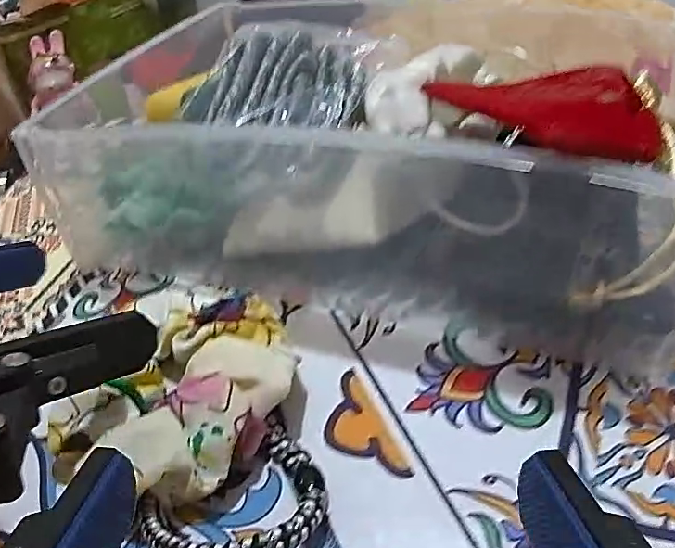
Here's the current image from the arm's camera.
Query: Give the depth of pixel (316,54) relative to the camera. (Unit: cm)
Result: About 21.6 centimetres
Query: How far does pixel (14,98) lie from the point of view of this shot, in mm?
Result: About 1601 millimetres
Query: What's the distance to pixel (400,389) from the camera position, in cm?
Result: About 17.8 centimetres
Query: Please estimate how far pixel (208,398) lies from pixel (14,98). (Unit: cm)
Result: About 187.4 centimetres
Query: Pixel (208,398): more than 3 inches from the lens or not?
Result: Yes
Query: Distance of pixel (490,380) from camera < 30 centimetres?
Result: Yes
